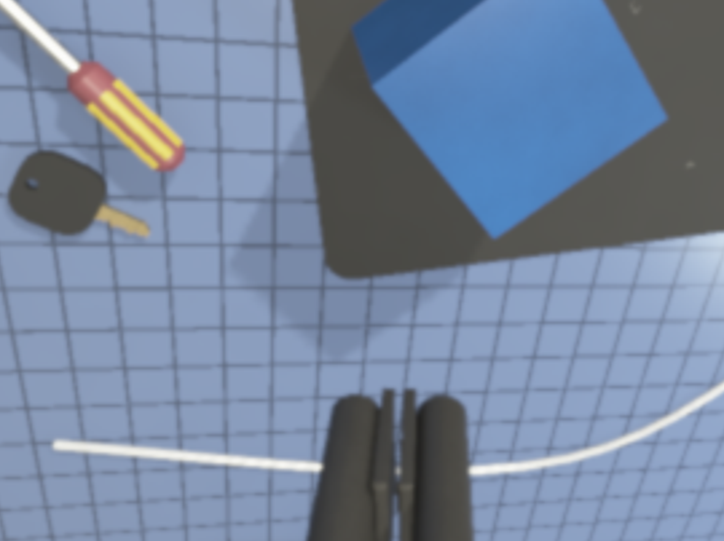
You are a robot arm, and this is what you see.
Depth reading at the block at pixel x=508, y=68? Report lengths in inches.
7.5 inches
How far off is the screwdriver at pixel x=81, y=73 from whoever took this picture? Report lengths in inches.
9.0 inches
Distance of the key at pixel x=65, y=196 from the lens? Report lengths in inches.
10.2 inches
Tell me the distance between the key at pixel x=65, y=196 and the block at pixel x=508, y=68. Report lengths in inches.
6.2 inches
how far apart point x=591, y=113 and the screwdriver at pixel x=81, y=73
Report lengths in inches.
6.0 inches
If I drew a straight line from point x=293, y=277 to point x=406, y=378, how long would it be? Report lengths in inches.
2.9 inches
